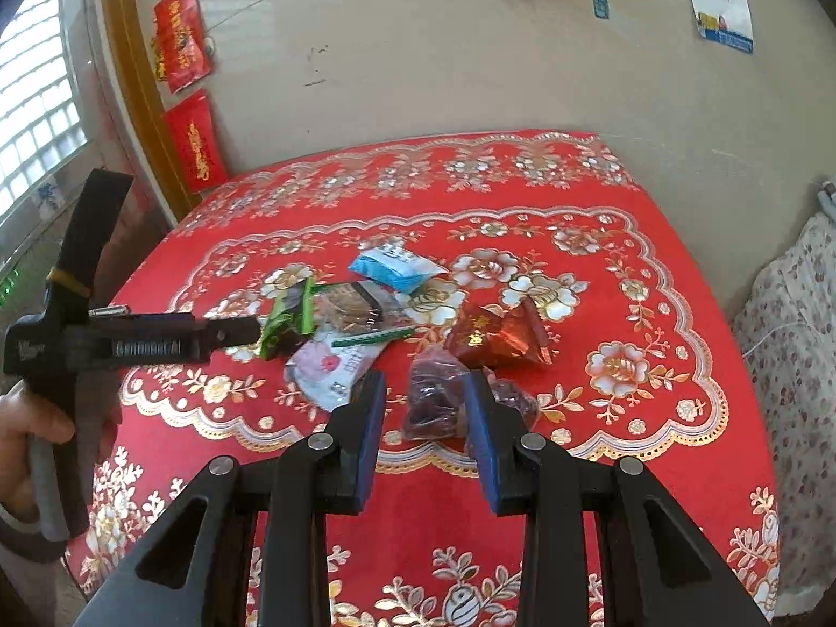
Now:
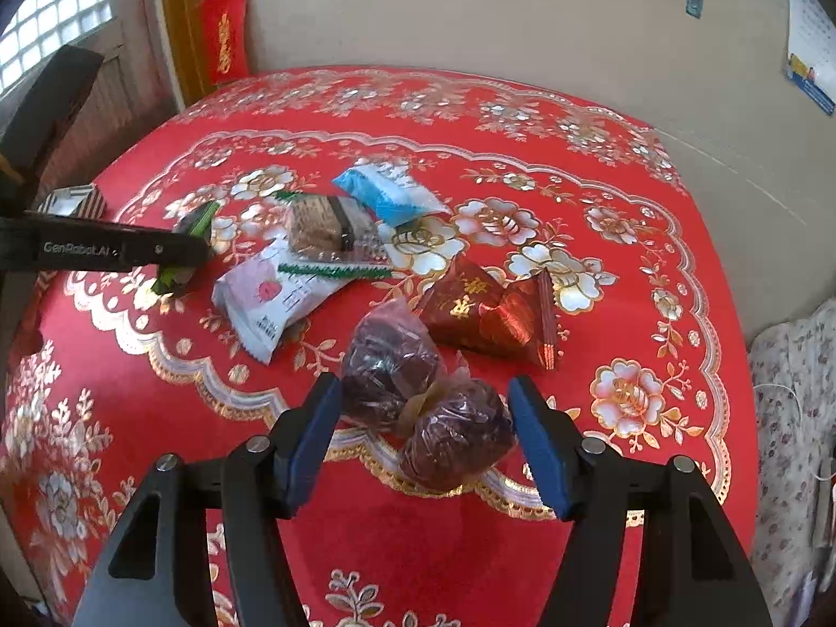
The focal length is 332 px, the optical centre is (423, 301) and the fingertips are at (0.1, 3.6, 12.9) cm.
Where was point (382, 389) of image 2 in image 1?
[440, 406]
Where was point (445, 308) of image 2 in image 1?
[464, 343]
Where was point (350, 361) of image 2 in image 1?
[413, 395]
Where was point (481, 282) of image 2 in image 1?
[485, 318]
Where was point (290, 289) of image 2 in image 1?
[347, 358]
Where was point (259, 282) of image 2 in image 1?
[321, 358]
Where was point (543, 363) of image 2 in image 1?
[543, 361]
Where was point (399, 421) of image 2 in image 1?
[458, 425]
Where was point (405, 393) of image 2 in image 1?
[456, 404]
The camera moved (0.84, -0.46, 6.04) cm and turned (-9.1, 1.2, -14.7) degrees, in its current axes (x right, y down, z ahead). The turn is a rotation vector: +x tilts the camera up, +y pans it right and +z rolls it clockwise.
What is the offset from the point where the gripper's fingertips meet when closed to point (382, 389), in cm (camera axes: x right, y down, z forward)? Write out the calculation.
Match in image 1: (440, 406)
Lens distortion: too large to triangulate
Depth by eye: about 11.8 cm
Right of the camera = (x - centre x) * depth / focal length = (382 - 423) * 11.8 / 332 = -1.5 cm
Down from the camera = (y - centre y) * depth / focal length = (389 - 301) * 11.8 / 332 = 3.1 cm
From the fingertips = (right, down, depth) - fingertips = (-1.5, 3.1, 11.8) - (0.1, 3.6, 12.9) = (-1.6, -0.5, -1.1) cm
If I closed now, would that point be between the fingertips? yes
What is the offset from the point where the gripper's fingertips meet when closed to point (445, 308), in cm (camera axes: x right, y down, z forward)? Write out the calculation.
Match in image 1: (464, 343)
Lens distortion: small
With the camera's turn undone = (464, 343) rotated by (9.1, -1.2, 14.7) degrees = (452, 299)
Parallax in y = 299 - 308 = -9 px, too small to triangulate
Depth by eye: about 15.5 cm
Right of the camera = (x - centre x) * depth / focal length = (445 - 423) * 15.5 / 332 = 1.0 cm
Down from the camera = (y - centre y) * depth / focal length = (308 - 301) * 15.5 / 332 = 0.3 cm
From the fingertips = (right, down, depth) - fingertips = (1.0, 0.3, 15.5) - (0.1, 3.6, 12.9) = (0.9, -3.3, 2.6) cm
If I closed now, would that point be between the fingertips? no
